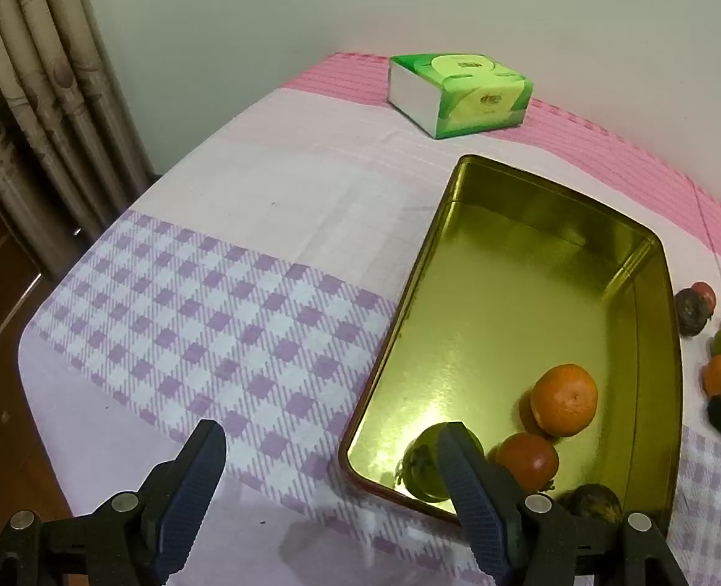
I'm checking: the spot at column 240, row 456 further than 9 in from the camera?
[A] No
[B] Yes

[A] No

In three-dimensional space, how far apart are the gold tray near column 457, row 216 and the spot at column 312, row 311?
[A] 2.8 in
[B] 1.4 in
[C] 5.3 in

[C] 5.3 in

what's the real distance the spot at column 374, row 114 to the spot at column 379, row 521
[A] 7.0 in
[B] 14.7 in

[B] 14.7 in

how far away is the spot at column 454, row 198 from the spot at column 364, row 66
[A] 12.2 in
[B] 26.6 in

[A] 12.2 in

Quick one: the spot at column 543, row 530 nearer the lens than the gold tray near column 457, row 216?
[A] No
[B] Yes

[B] Yes

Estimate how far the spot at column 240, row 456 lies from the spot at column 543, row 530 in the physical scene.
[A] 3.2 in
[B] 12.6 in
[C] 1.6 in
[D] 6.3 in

[D] 6.3 in

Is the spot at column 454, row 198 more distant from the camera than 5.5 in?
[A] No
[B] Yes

[B] Yes

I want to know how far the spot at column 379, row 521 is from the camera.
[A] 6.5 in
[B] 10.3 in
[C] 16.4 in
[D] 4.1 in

[A] 6.5 in

